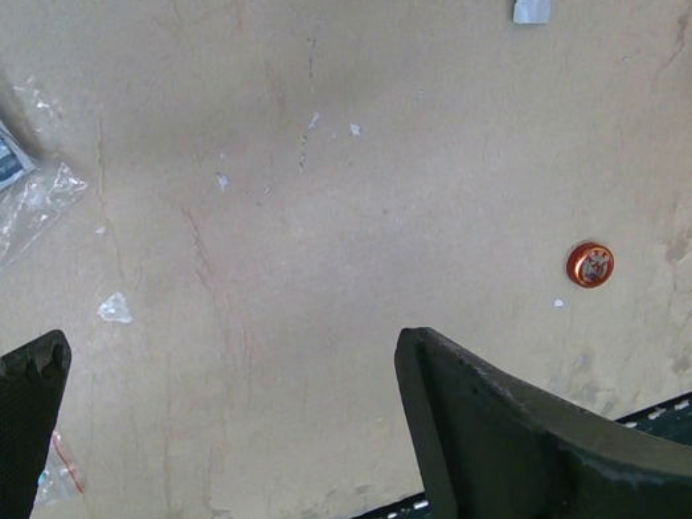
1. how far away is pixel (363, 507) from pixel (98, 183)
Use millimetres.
Pixel (363, 507) lies at a distance from pixel (98, 183) of about 251 millimeters.
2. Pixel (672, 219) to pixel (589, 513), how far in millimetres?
In the real scene, pixel (672, 219) and pixel (589, 513) are separated by 330 millimeters, point to point.
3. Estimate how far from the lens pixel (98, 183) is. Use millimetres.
By my estimate, pixel (98, 183) is 257 millimeters from the camera.
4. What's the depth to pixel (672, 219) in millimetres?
The depth of pixel (672, 219) is 360 millimeters.
